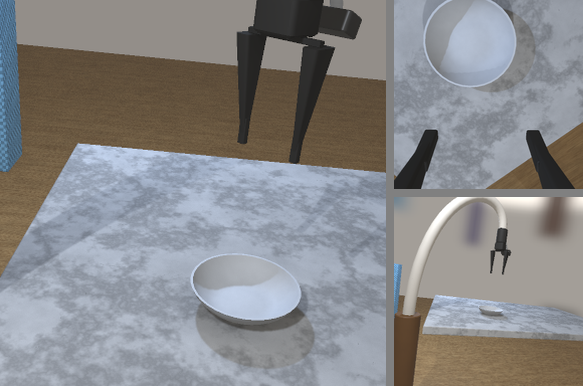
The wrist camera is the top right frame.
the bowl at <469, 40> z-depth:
33.1 cm
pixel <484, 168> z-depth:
45.2 cm
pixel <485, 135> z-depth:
41.6 cm
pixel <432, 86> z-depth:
36.7 cm
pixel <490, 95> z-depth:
37.9 cm
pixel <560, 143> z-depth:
135.3 cm
